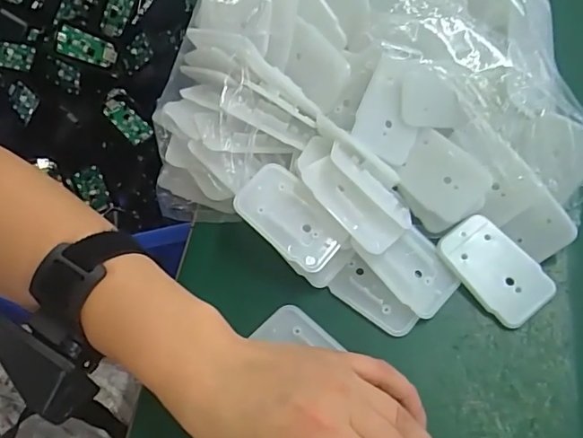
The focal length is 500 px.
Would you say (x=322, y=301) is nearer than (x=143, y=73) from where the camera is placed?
Yes

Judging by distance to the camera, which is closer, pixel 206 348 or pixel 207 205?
pixel 206 348

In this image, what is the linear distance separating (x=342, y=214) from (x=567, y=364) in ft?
0.51

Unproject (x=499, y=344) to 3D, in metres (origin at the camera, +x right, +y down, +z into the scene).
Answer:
(0.124, 0.075, 0.299)

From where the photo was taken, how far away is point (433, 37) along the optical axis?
304mm

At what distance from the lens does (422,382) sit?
29.4 cm

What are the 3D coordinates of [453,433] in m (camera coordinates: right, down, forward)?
(0.090, 0.120, 0.280)

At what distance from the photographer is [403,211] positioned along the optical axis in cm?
32.4

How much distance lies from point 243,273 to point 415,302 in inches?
4.44

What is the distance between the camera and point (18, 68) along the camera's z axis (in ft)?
1.97

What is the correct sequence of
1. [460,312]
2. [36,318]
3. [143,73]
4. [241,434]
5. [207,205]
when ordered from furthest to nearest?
[143,73], [207,205], [460,312], [36,318], [241,434]

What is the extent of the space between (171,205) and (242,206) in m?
0.08

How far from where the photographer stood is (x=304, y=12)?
1.164ft

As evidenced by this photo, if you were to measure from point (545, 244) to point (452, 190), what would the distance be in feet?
0.21

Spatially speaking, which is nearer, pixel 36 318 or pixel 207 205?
pixel 36 318

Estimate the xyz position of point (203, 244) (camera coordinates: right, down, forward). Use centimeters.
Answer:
(-6.2, 1.8, 35.0)

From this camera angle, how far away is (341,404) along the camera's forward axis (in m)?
0.23

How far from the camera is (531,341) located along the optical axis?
297mm

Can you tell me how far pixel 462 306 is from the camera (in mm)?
312

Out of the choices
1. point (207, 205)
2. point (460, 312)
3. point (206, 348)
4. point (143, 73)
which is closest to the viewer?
point (206, 348)

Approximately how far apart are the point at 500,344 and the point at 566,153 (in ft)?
0.41

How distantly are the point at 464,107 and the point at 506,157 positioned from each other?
41 mm

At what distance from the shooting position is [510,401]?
28.4 centimetres
